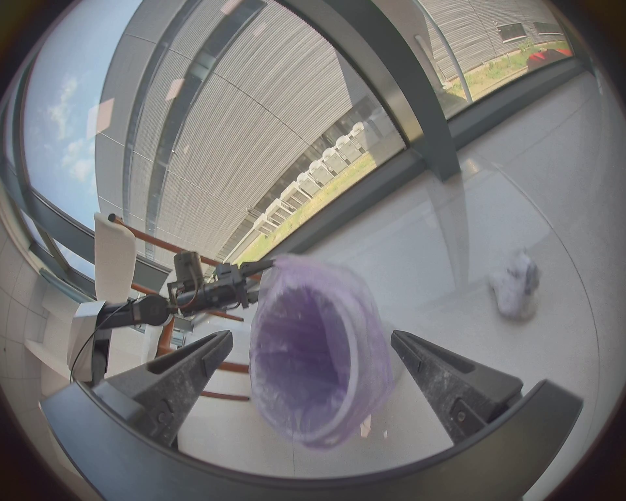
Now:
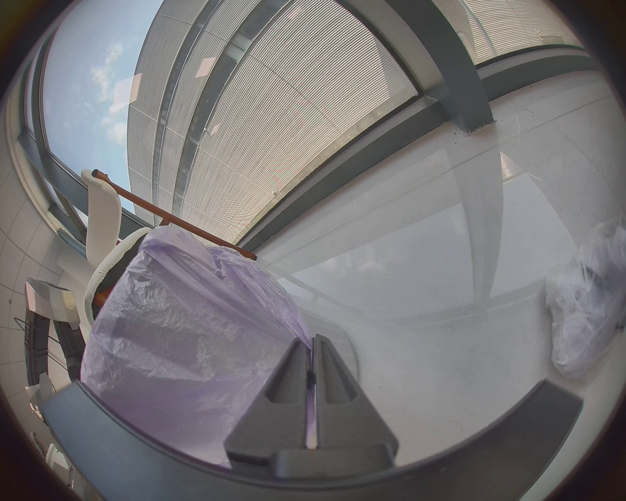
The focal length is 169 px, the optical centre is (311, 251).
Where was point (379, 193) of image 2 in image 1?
[385, 227]
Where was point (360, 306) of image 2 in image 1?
[391, 303]
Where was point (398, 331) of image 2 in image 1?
[418, 312]
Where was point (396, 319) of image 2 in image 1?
[415, 306]
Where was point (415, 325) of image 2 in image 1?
[426, 306]
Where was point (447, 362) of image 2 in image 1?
[447, 320]
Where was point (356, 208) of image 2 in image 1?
[370, 239]
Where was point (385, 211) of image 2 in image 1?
[393, 241]
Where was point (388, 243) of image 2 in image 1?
[400, 263]
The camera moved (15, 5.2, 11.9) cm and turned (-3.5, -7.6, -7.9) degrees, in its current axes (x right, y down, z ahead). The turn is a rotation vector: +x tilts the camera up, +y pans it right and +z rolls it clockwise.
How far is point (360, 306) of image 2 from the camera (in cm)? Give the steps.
In image 1: (391, 303)
Lens distortion: too large to triangulate
Depth by eye: about 23.2 cm
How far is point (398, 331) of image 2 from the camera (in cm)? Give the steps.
In image 1: (418, 312)
Lens distortion: too large to triangulate
Depth by eye: about 17.6 cm
